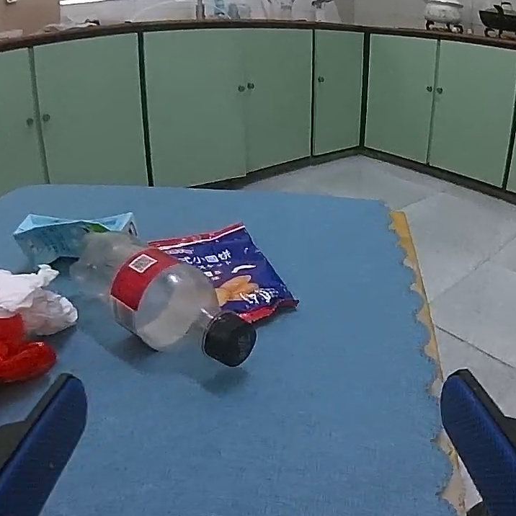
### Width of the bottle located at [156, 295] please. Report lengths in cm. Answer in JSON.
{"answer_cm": 5.5}

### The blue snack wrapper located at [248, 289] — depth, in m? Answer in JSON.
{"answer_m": 0.338}

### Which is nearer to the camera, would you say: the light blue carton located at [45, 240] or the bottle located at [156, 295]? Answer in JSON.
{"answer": "bottle"}

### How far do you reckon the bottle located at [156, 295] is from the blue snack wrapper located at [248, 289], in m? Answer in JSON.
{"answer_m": 0.095}

